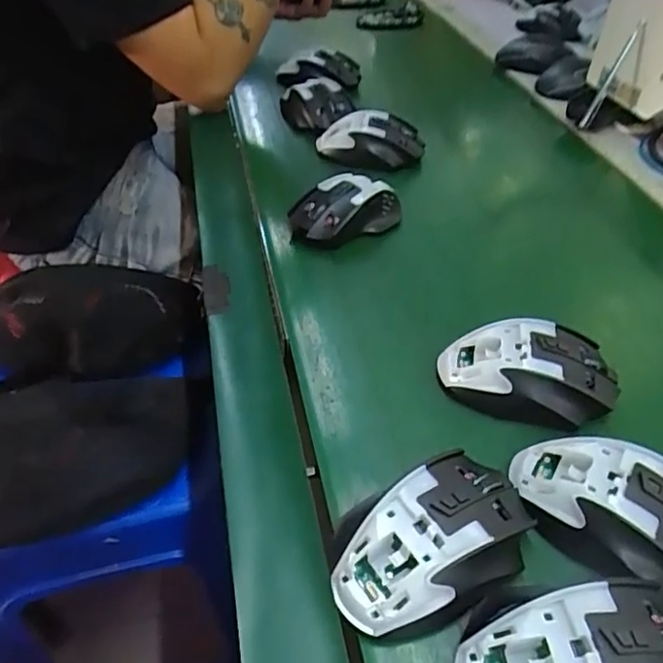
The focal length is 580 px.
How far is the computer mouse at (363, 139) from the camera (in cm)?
64.6
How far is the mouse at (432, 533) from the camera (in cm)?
30.4
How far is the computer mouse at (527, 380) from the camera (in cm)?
39.2
